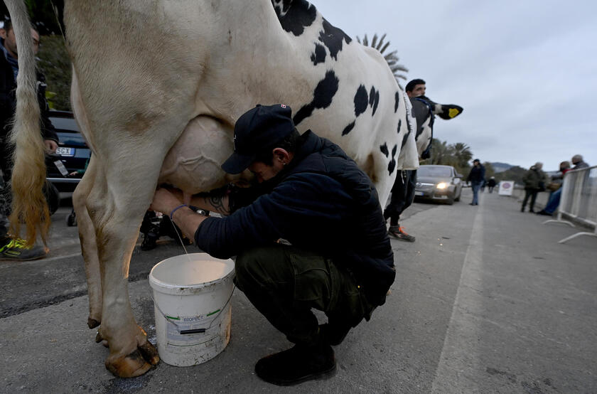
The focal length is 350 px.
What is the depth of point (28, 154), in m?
1.288
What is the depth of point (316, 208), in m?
1.051
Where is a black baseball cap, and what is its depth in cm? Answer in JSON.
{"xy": [258, 134], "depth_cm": 107.0}
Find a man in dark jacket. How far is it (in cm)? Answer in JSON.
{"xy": [296, 239], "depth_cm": 113.8}
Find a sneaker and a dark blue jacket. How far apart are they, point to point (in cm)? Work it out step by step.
Sneaker: pixel (298, 365), depth ~ 116.9 cm
Dark blue jacket: pixel (314, 216), depth ~ 104.5 cm
Difference in the image plane ~ 51.0 cm
Depth difference = 116.9 - 104.5 = 12.4 cm
Straight-line distance = sqrt(difference in the image plane**2 + depth difference**2) = sqrt(51.0**2 + 12.4**2) = 52.5 cm
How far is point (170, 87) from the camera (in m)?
1.086
